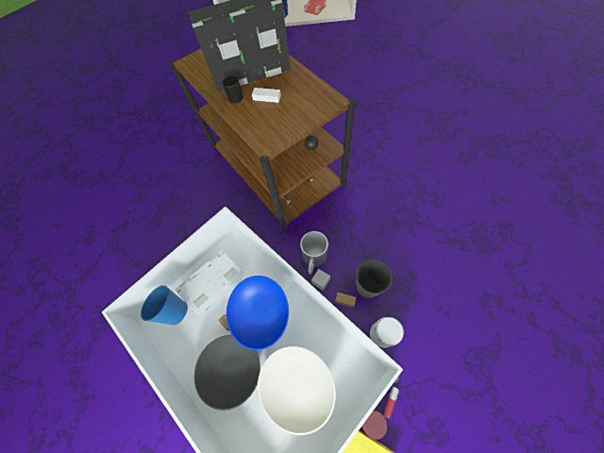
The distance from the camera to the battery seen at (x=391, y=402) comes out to 662 mm.
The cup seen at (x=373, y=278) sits 803 mm from the camera.
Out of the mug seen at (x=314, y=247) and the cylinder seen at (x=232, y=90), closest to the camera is the cylinder.
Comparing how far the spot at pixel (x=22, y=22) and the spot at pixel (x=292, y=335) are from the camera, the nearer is the spot at pixel (x=292, y=335).
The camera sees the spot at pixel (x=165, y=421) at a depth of 692 mm.
